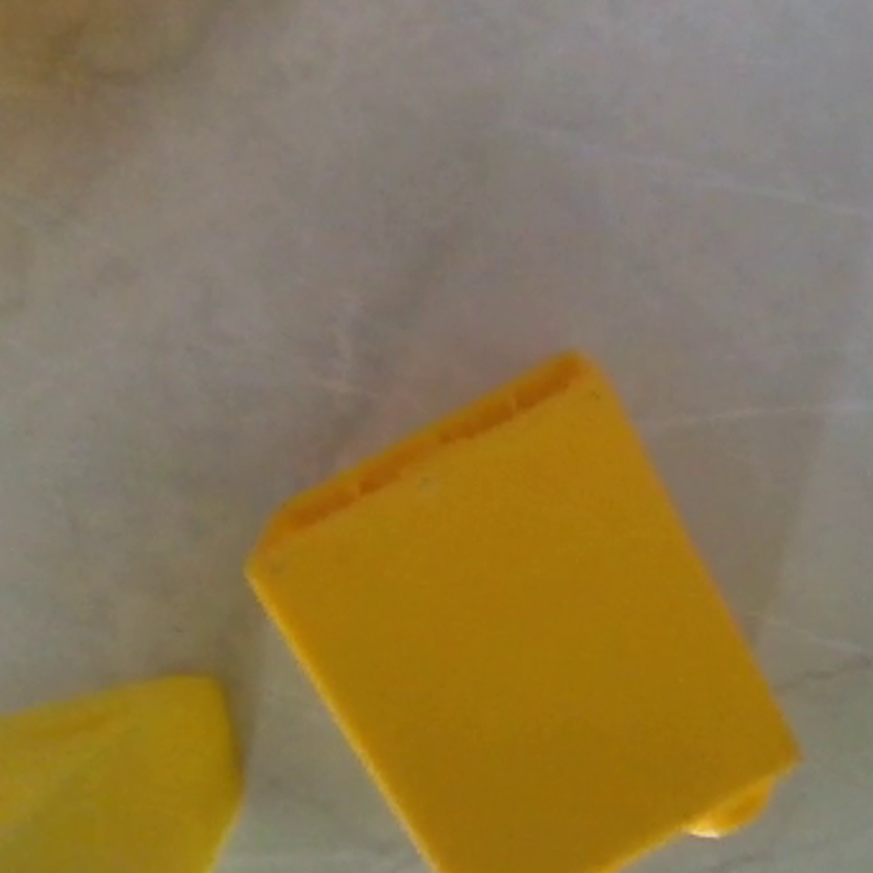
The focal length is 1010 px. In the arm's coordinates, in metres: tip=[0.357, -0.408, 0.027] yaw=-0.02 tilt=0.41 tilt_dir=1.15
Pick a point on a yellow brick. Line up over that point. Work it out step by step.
Yellow brick: pixel (531, 679)
Spot straight below the gripper: (597, 716)
Error right in the image ≈ -0.008 m
Error up in the image ≈ 0.010 m
Image right, in the arm's axes = (cos(yaw), sin(yaw)) = (cos(-0.02), sin(-0.02)) = (1.000, -0.020)
Image up, in the arm's axes = (-sin(yaw), cos(yaw)) = (0.020, 1.000)
Move = error right × image right + error up × image up = -0.008 × (1.000, -0.020) + 0.010 × (0.020, 1.000) = (-0.008, 0.010) m
New position = tip + move = (0.357, -0.408) + (-0.008, 0.010) = (0.349, -0.398) m
Distance to move = √((-0.008)² + 0.010²) = 0.013 m
Already lined up (within 0.02 m)? 0.013 < 0.02, so yes
